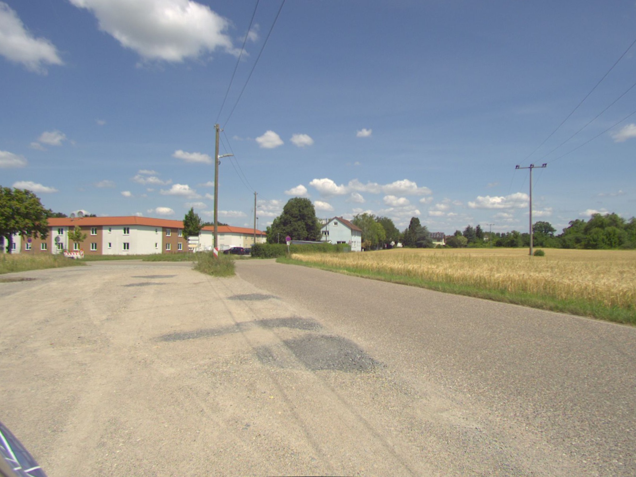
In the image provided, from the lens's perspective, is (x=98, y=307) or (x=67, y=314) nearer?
(x=67, y=314)

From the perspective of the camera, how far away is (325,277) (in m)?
17.0

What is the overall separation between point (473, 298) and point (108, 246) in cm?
7622

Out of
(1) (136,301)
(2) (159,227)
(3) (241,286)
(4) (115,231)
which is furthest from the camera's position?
(2) (159,227)

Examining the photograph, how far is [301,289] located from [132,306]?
496 centimetres

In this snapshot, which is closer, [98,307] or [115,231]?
[98,307]

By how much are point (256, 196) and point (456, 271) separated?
45908 mm

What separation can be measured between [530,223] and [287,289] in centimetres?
5245

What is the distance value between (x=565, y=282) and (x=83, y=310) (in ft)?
38.5

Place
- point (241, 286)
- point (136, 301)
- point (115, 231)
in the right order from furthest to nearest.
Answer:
point (115, 231) > point (241, 286) > point (136, 301)

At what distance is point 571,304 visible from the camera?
8.08 m

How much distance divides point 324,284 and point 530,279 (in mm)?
6434

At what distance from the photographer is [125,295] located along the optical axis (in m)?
12.4

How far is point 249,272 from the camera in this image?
21365mm

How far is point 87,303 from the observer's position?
35.1ft

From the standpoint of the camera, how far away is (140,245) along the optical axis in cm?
7268

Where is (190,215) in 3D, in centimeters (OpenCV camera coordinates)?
(-1619, -284, 5013)

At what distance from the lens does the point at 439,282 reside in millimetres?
13424

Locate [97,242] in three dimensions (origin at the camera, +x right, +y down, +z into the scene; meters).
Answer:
(-41.16, 0.77, 73.72)

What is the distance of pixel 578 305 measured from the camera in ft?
25.7

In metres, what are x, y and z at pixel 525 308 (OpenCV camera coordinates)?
(4.34, 1.43, 8.35)

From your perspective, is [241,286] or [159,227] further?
[159,227]

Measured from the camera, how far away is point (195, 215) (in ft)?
166
